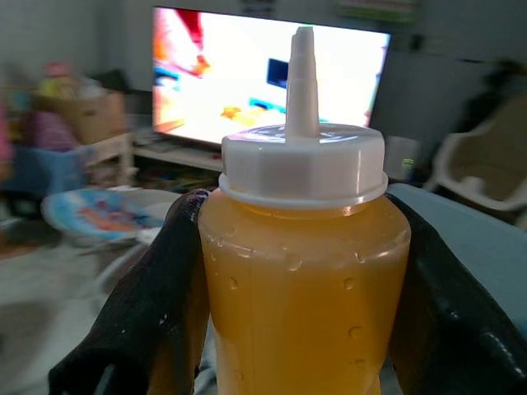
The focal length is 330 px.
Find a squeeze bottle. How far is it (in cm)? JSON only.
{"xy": [315, 271], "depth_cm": 5.8}
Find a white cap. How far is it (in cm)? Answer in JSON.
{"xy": [300, 164], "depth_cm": 5.8}
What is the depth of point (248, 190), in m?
0.06
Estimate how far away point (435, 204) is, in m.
0.74
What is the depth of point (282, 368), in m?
0.07
